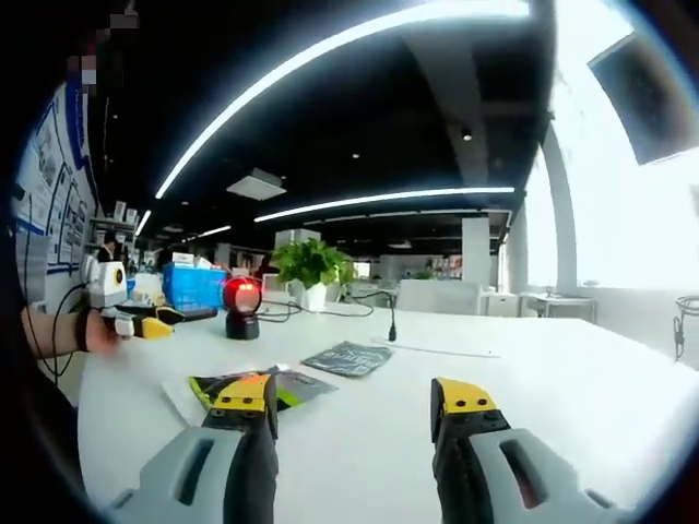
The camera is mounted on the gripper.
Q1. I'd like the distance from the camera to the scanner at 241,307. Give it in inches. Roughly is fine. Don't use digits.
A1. Eighteen inches.

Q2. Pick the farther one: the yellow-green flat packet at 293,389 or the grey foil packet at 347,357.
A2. The grey foil packet.

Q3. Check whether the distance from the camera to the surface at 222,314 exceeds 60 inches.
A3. No.

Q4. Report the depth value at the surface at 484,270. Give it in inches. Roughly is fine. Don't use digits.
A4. One hundred ninety-five inches.

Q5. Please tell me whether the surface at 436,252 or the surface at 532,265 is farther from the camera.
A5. The surface at 436,252.

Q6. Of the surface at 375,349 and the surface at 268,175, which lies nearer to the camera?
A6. The surface at 375,349.

